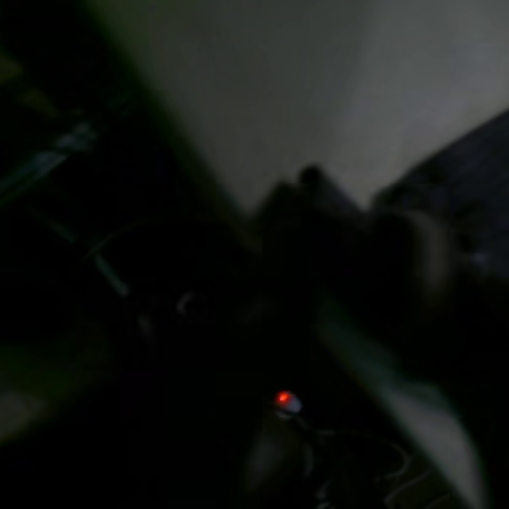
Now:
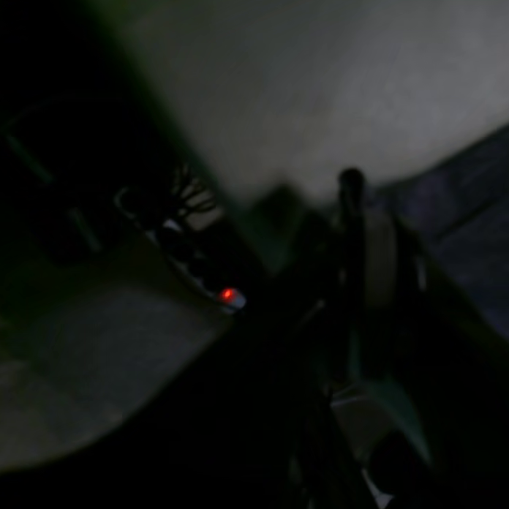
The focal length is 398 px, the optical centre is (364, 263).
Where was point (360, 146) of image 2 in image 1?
[375, 154]
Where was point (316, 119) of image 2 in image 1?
[327, 129]
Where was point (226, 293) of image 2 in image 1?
[281, 397]
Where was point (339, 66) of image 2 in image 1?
[347, 81]
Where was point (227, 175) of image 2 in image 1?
[239, 185]
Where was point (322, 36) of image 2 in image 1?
[329, 55]
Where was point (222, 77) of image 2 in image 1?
[235, 95]
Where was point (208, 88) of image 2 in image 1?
[221, 105]
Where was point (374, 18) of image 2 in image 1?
[378, 37]
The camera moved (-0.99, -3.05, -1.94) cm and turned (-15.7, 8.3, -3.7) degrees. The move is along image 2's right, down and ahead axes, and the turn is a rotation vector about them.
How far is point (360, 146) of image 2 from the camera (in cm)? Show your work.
Same point in image 1: (375, 154)
Lens distortion: small
Without the rotation = (375, 154) rotated by (15.7, -8.3, 3.7) degrees = (326, 22)
Shift in y = 22 - 146 = -124 px
Pixels from centre = 22 - 263 = -241 px
Depth = (focal length * move down - pixels from centre * move ahead) / shift = (398 * (-3.05) - (-241) * (-1.94)) / (-124) = (-1213.9 - 467.54) / (-124) = -1681.44 / (-124) = 13.6 cm
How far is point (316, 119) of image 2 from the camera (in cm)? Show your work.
Same point in image 1: (327, 129)
Lens distortion: small
Without the rotation = (327, 129) rotated by (15.7, -8.3, 3.7) degrees = (271, -19)
Shift in y = -19 - 119 = -138 px
Pixels from centre = -19 - 263 = -282 px
Depth = (focal length * move down - pixels from centre * move ahead) / shift = (398 * (-3.05) - (-282) * (-1.94)) / (-138) = (-1213.9 - 547.08) / (-138) = -1760.98 / (-138) = 12.8 cm
